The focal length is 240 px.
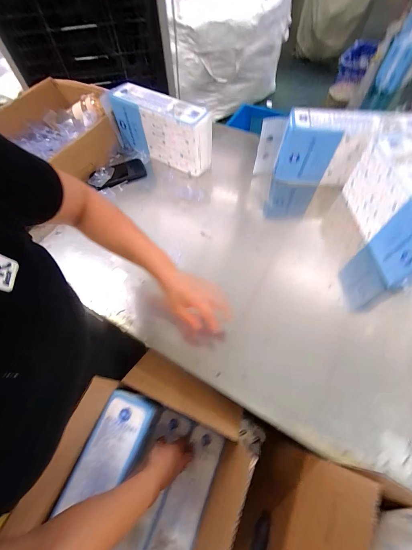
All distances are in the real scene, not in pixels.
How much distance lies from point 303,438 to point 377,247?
45.7 centimetres

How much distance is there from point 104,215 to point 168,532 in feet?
2.12

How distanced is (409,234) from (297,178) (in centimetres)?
33.4

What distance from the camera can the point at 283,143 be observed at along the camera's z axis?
0.65 metres

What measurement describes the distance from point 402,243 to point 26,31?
138.2cm

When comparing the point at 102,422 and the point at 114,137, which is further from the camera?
the point at 114,137

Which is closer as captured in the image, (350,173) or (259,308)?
(350,173)

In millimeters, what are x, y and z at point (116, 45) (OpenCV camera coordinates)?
(-335, -854, 876)

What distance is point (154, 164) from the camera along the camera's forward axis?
80.7cm

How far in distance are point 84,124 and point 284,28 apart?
1.96 meters

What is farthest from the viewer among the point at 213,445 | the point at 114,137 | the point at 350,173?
the point at 114,137

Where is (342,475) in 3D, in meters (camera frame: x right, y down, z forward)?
(0.197, 0.291, 0.345)

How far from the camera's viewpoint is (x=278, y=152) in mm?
673

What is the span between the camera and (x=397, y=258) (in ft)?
1.71

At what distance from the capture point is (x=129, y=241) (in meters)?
0.39

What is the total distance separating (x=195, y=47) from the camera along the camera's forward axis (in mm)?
1635

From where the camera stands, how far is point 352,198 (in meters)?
0.66

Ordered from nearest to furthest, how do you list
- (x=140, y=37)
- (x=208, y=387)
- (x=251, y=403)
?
1. (x=251, y=403)
2. (x=208, y=387)
3. (x=140, y=37)

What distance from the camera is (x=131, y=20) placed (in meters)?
0.82

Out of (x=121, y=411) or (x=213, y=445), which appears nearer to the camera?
(x=121, y=411)

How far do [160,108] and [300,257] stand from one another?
621 millimetres

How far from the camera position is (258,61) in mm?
1824

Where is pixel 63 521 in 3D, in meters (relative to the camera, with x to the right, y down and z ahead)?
(-0.181, 0.312, 0.288)
